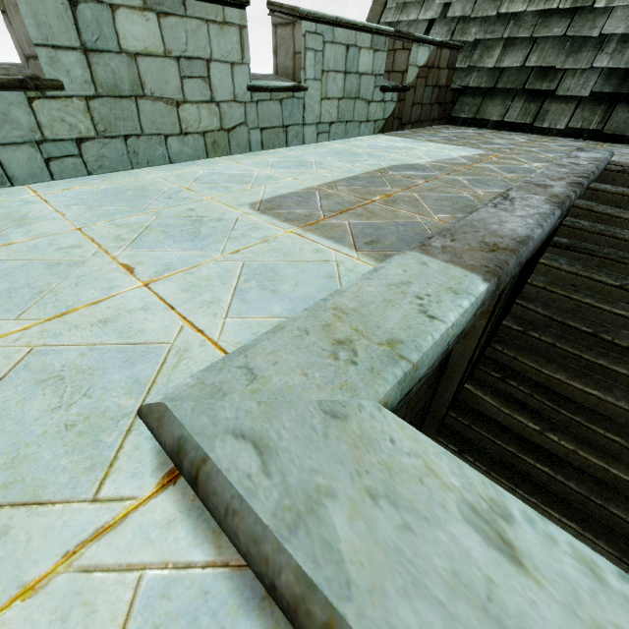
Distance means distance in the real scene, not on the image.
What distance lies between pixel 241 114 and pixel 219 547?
489 centimetres

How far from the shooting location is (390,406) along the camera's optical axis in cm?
113

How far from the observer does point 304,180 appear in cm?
348

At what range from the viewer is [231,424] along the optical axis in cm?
92

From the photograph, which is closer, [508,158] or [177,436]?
[177,436]

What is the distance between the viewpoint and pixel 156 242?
210 cm

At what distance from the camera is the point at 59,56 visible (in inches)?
111

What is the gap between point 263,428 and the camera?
915mm

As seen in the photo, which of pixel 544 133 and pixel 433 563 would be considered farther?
pixel 544 133

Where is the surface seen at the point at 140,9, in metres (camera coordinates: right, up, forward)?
(-1.72, 3.00, 3.10)

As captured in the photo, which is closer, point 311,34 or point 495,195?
point 495,195

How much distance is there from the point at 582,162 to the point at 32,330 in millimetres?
6140

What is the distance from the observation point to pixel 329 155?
462cm

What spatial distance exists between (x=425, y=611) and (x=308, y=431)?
0.45m

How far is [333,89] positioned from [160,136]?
10.3 feet

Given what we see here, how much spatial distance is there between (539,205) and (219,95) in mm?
3847

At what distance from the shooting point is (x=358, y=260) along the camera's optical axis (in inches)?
77.6

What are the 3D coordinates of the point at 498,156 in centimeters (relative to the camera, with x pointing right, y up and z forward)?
(292, 250, 498)

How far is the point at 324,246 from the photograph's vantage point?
2129 mm

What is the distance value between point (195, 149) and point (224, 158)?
38 cm

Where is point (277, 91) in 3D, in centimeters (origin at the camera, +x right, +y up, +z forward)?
(-53, 323, 456)

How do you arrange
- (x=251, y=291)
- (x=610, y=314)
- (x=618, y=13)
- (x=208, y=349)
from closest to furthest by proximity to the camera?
(x=208, y=349)
(x=251, y=291)
(x=610, y=314)
(x=618, y=13)

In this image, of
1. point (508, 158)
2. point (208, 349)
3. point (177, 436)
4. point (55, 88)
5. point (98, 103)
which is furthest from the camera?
point (508, 158)
